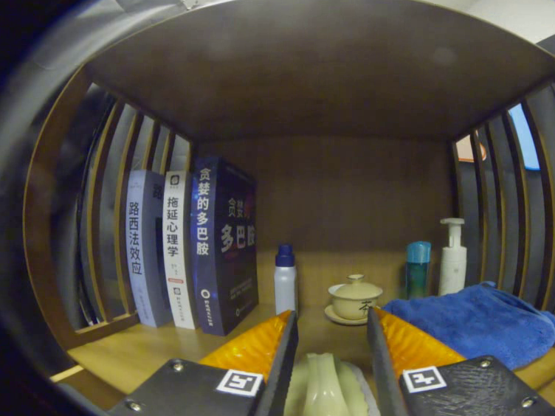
The pump bottle seen at <452, 257> or the point at <204, 354>: which one is nearer the camera? the point at <204, 354>
How far away from the viewer does the saucer seen at <333, 316> sit? 31.4 cm
Tell me if the point at <484, 304> is farther away than the blue cap seen at <285, 257>. (yes/no) no
So how far away from us is the point at <342, 175> in this picture? 42.5 cm
How far do you reckon the blue cap seen at <285, 257> is from the point at <484, 304>? 28.3 cm
What's the spatial distance between the saucer seen at <333, 316> and the pump bottle seen at <452, 257>? 21.8 cm
How far is the point at <228, 327> from where the picture was taken? 29.0 cm
